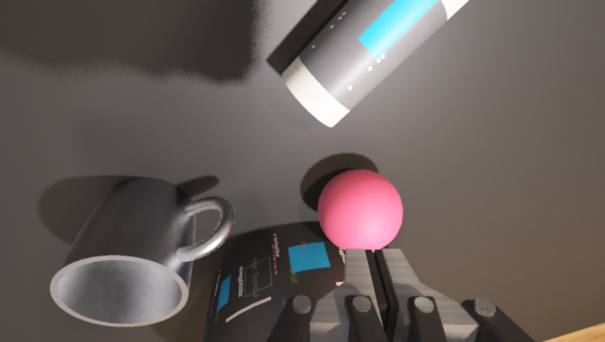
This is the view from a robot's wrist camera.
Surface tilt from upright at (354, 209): 40°
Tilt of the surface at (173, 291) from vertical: 1°
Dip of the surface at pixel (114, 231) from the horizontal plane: 89°
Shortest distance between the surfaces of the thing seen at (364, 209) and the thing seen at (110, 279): 0.064 m
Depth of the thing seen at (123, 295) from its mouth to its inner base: 0.074 m
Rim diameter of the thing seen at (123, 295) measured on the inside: 0.071 m
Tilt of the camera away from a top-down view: 38°
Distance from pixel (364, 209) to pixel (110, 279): 0.198 m
